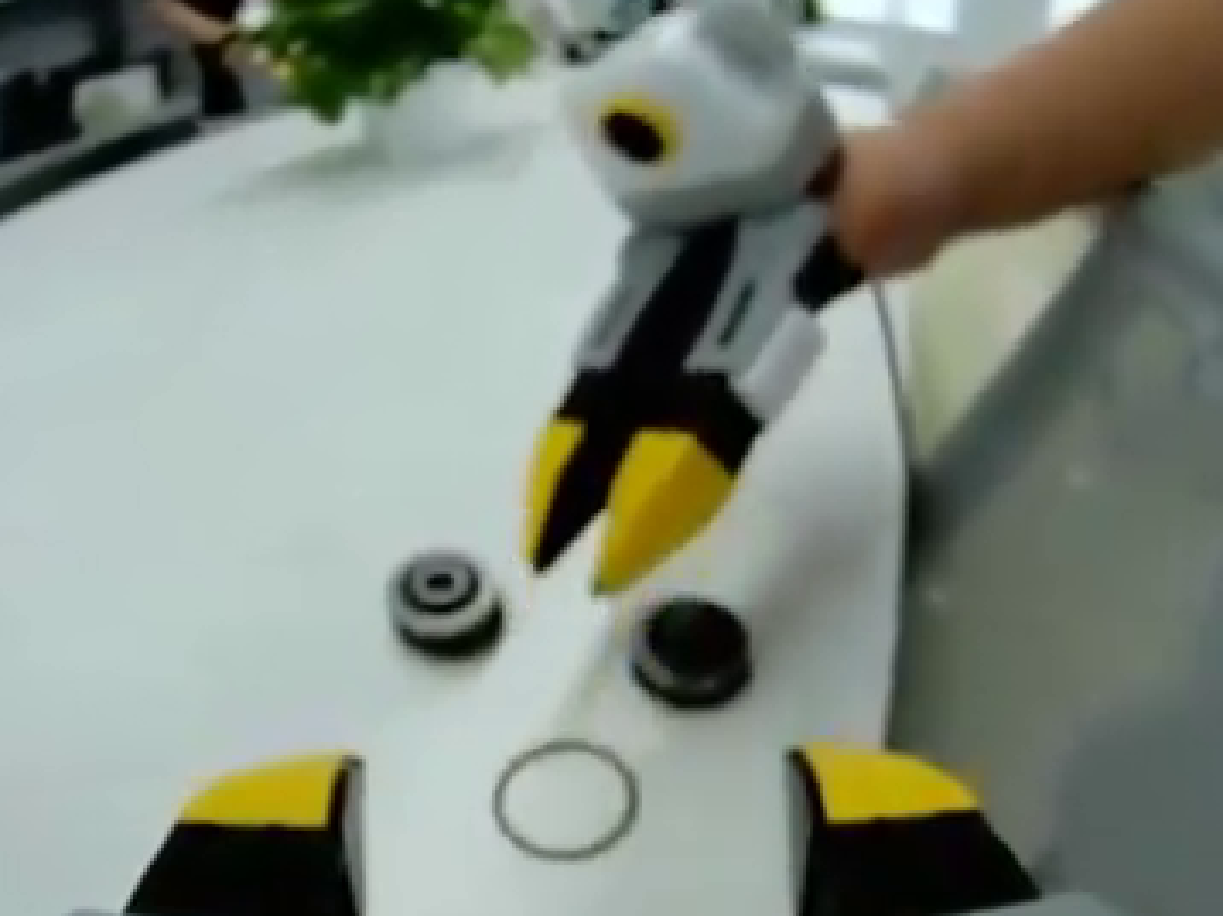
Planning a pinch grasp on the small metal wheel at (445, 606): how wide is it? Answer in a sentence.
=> The real-world width of the small metal wheel at (445, 606) is close to 4.3 cm.
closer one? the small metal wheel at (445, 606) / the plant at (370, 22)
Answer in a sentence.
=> From the camera's viewpoint, the closer of the small metal wheel at (445, 606) and the plant at (370, 22) is the small metal wheel.
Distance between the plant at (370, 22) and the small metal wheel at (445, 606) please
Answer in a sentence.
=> The 3D distance between the plant at (370, 22) and the small metal wheel at (445, 606) comes to 71.8 cm.
